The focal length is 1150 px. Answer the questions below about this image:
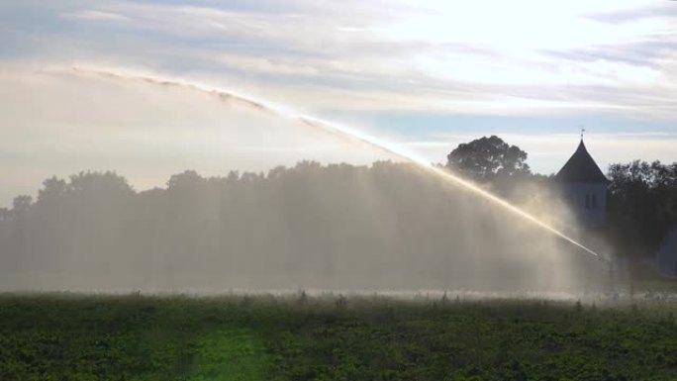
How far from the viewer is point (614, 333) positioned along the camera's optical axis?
34156 mm

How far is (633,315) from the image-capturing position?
38000 millimetres

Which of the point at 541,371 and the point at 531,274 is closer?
the point at 541,371

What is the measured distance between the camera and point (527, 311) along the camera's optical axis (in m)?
38.3

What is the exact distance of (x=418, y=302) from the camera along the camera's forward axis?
40.2 m

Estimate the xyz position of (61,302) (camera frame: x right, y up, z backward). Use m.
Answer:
(-9.37, -3.79, -38.97)

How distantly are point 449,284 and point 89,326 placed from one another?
3919cm

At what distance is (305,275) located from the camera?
76.9m

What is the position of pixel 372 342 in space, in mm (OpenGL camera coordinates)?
(963, -4298, -32438)

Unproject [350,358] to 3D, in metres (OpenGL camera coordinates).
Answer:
(0.33, -4.50, -30.77)

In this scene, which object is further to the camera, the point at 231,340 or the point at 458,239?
the point at 458,239

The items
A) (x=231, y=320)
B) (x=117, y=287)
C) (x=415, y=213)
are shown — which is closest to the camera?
(x=231, y=320)

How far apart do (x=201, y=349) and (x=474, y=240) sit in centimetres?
4161

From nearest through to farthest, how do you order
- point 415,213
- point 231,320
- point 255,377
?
point 255,377, point 231,320, point 415,213

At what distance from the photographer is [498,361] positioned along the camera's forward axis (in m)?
30.6

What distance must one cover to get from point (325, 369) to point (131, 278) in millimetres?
46957

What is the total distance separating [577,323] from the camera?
36.0 m

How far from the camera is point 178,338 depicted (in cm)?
3322

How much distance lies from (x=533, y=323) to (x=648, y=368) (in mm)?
6475

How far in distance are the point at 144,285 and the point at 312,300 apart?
1016 inches

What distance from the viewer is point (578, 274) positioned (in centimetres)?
7169

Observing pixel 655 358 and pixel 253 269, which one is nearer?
pixel 655 358

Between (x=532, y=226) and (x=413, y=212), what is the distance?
36.9 feet
